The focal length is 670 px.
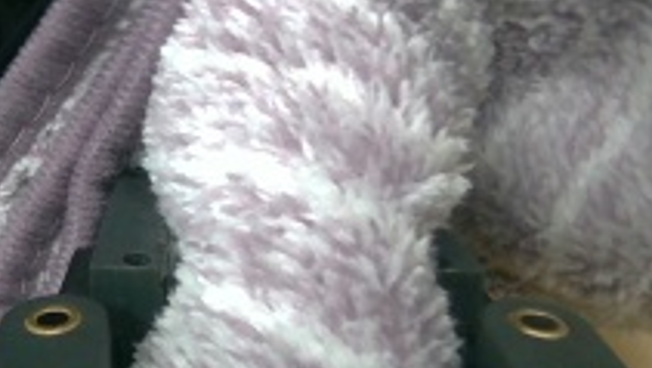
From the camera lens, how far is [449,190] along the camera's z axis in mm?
87

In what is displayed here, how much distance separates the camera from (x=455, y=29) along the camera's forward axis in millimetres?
88

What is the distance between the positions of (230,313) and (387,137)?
0.091 ft

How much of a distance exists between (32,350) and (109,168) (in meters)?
0.035

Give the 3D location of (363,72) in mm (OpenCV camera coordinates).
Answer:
(4, -13, 82)

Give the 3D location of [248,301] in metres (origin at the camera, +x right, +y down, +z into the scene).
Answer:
(-0.008, 0.012, 0.070)

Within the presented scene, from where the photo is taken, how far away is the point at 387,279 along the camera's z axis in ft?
0.240

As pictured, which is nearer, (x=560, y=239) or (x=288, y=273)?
(x=288, y=273)

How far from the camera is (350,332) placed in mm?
69

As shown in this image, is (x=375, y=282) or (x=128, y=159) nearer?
(x=375, y=282)

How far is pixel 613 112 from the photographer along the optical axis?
9.2cm

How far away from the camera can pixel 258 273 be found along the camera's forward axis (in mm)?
71

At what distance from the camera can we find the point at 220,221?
75 mm

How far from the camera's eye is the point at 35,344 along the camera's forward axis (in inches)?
2.52

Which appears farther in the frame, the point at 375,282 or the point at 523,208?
the point at 523,208

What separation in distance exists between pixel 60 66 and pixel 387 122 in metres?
0.048

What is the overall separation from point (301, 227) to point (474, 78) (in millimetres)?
34

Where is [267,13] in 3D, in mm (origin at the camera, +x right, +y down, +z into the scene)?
(-7, -21, 82)

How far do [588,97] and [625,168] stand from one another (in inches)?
0.40

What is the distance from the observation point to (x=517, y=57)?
0.308 ft

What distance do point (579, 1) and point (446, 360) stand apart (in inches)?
1.84
